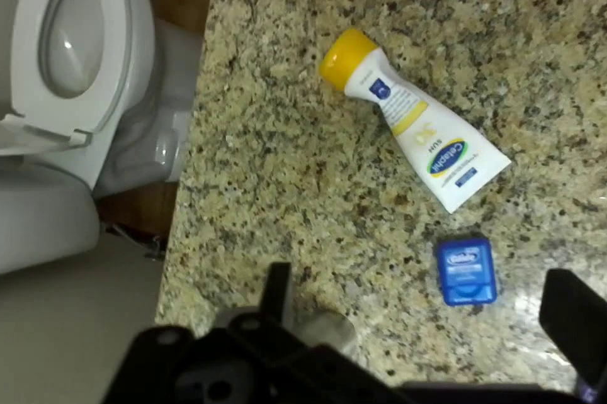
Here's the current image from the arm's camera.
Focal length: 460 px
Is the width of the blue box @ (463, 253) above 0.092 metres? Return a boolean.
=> false
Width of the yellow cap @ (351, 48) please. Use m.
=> 0.025 metres
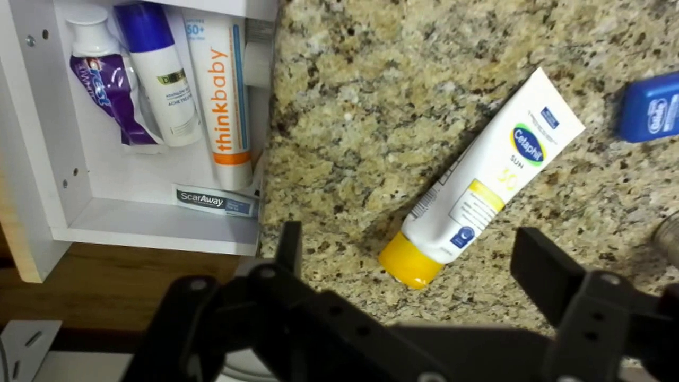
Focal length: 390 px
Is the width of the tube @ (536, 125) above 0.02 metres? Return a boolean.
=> true
